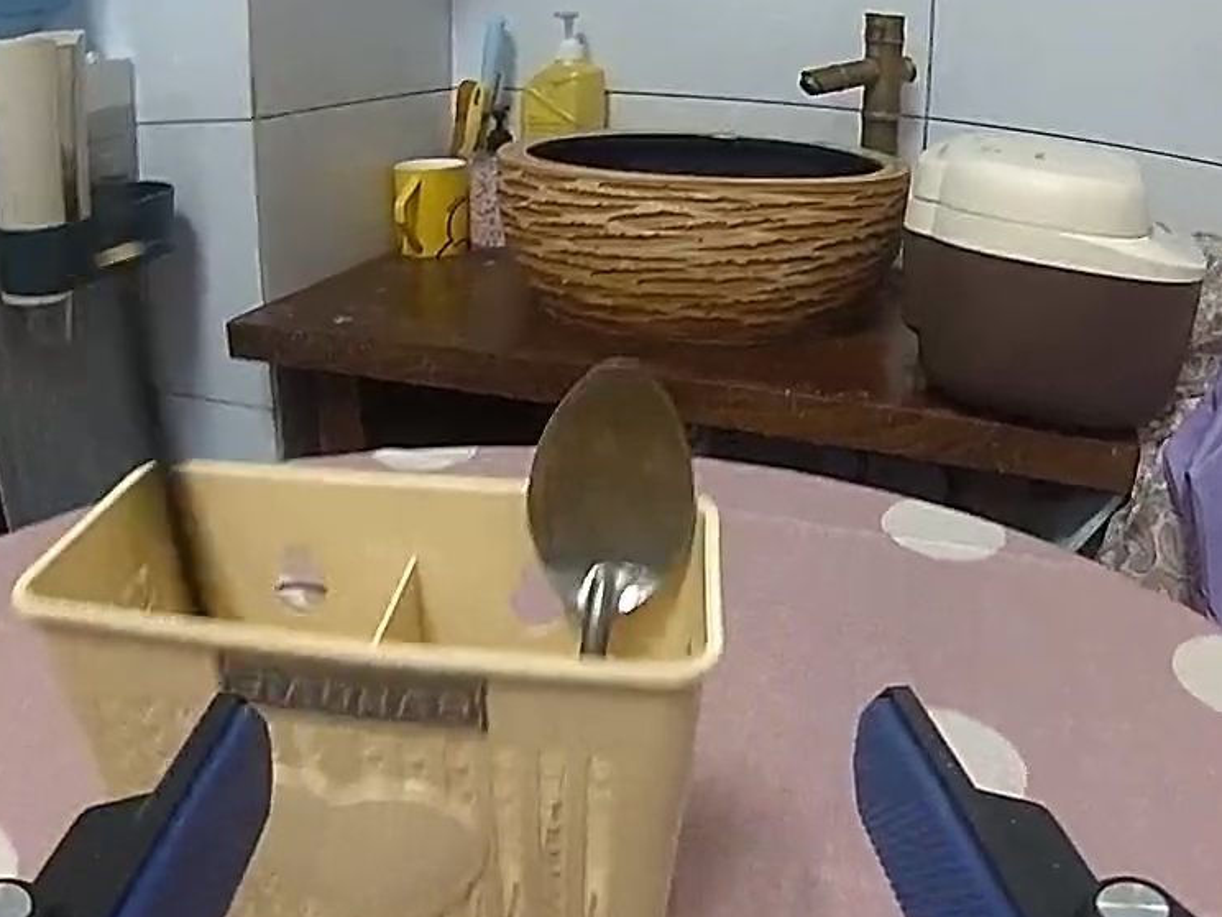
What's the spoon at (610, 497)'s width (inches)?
Approximately 1.4 in.
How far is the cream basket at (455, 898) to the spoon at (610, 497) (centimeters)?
About 9.4 cm apart.
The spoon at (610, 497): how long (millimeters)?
That's around 62 mm.
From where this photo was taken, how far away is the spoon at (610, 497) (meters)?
Depth: 0.220 m.
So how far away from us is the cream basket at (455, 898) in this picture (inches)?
The depth is 7.8 in.
